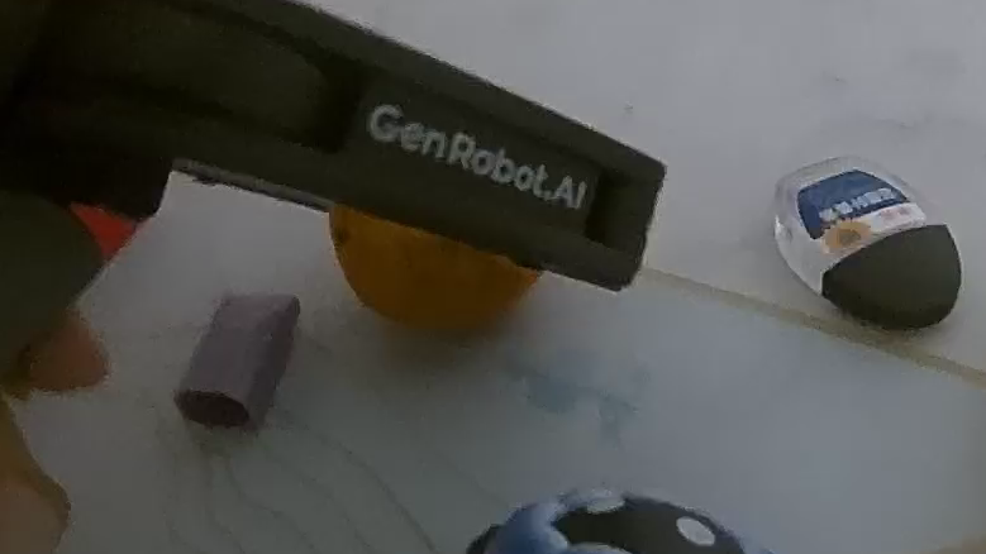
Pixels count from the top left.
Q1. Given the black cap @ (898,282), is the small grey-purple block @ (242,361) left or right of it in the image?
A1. left

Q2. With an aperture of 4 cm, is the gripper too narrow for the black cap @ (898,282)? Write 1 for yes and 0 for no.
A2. 0

